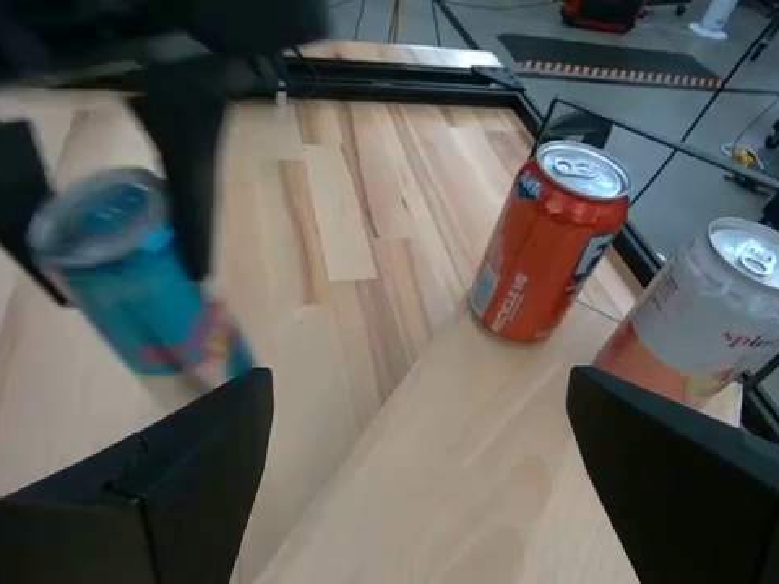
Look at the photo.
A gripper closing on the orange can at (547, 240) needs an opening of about 62 mm.
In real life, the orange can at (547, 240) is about 129 mm long.
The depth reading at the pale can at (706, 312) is 256 mm.
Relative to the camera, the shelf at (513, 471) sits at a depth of 295 mm.
